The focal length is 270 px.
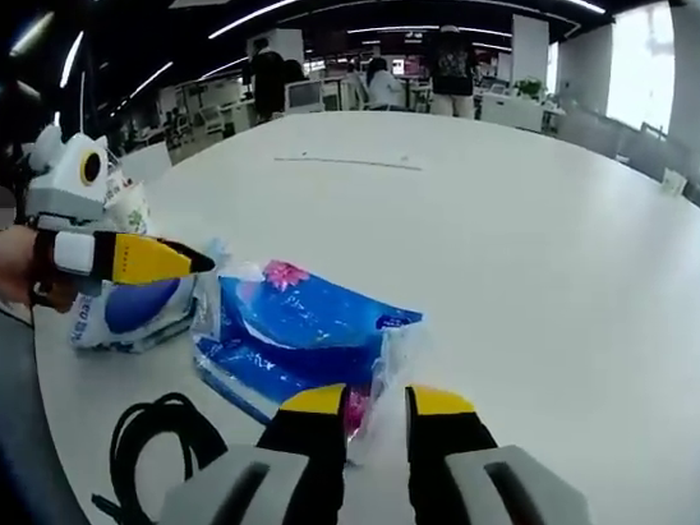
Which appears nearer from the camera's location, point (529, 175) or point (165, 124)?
point (529, 175)

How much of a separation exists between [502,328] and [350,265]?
13.1cm

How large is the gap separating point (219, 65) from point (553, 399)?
6226 mm

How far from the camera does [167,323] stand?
0.175 metres

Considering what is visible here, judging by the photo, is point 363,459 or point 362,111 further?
point 362,111

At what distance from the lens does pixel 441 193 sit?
0.319 meters

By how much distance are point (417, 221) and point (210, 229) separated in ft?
0.817

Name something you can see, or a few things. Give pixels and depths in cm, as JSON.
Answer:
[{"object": "white table", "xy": [566, 239], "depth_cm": 22.8}, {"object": "blue packet", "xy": [304, 336], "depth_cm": 15.0}]

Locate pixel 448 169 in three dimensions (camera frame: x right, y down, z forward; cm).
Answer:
(15.3, -14.8, 38.6)

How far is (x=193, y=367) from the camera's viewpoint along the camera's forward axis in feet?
0.521

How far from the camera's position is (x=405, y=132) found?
593 millimetres

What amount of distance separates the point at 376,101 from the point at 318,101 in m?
0.718

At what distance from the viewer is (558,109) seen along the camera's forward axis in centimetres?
194.5

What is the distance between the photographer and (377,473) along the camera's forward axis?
4.05 inches

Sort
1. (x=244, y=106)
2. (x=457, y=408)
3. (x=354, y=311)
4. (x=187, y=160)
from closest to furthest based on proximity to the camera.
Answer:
1. (x=457, y=408)
2. (x=354, y=311)
3. (x=187, y=160)
4. (x=244, y=106)

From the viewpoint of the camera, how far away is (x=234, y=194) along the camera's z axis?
1.256 ft

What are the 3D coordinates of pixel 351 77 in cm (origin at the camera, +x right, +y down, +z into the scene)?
(-2.7, -244.6, 296.4)

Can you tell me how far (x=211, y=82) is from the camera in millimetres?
4008
